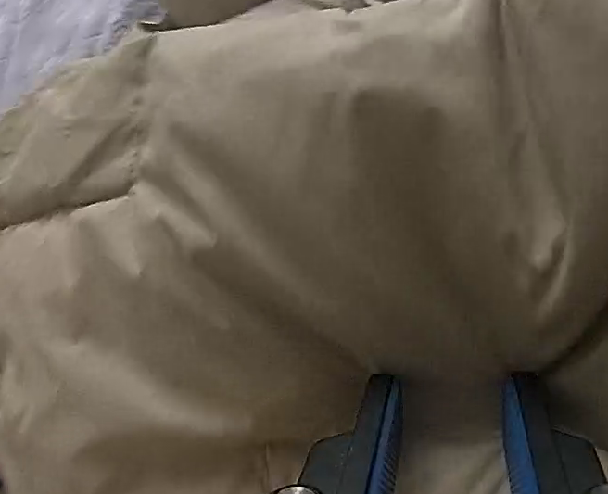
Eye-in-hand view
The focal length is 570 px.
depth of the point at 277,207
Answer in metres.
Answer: Somewhere near 0.110 m.
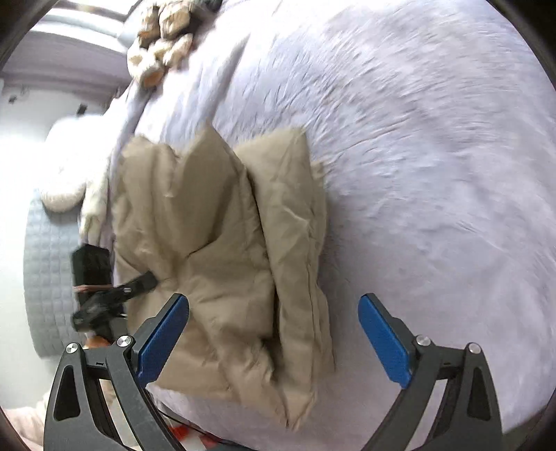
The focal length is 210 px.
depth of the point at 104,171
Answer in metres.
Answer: Somewhere near 0.581 m.
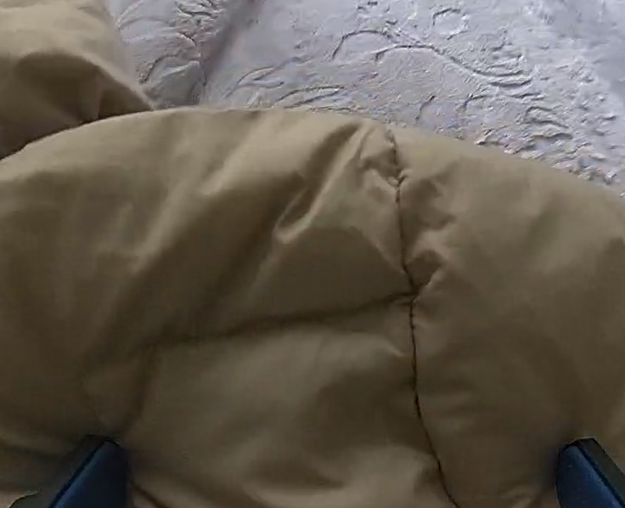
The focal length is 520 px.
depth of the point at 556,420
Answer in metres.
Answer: Somewhere near 0.098 m.
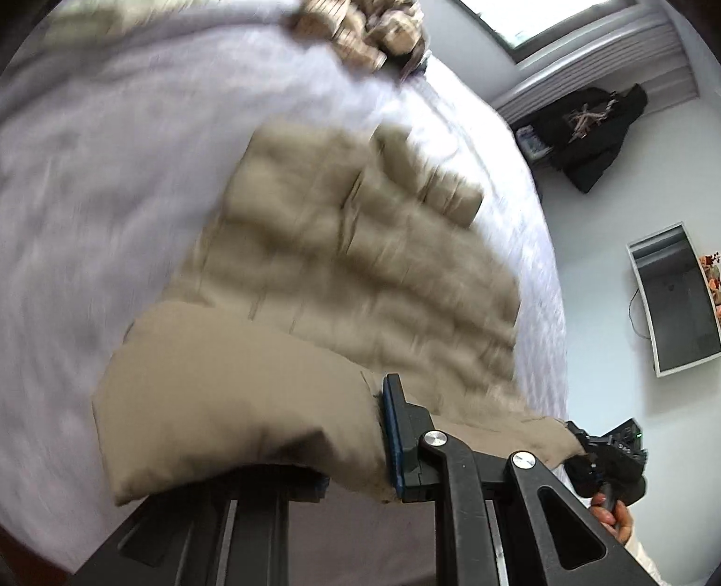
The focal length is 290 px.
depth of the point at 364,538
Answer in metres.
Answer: Somewhere near 0.211 m.
